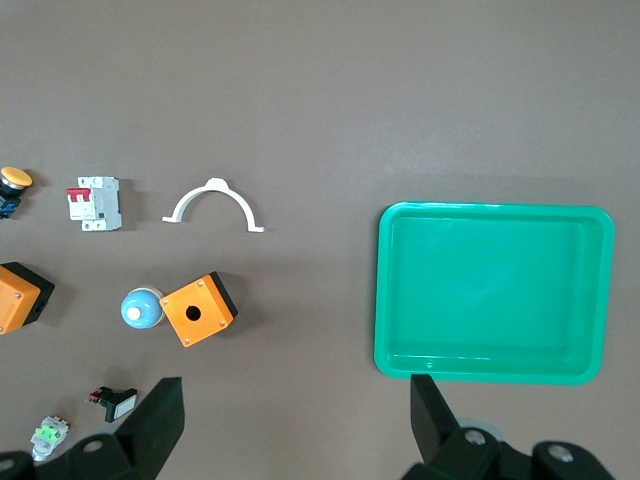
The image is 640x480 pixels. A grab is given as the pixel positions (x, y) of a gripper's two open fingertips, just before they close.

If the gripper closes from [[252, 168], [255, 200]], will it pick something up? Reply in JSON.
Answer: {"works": false, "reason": "misses"}

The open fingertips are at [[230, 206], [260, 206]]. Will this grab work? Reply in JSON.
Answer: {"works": true}

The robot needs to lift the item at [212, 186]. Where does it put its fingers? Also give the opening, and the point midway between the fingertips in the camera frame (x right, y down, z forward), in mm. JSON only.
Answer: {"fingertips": [[218, 198], [220, 172]], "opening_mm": 39, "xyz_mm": [-154, -84, 580]}

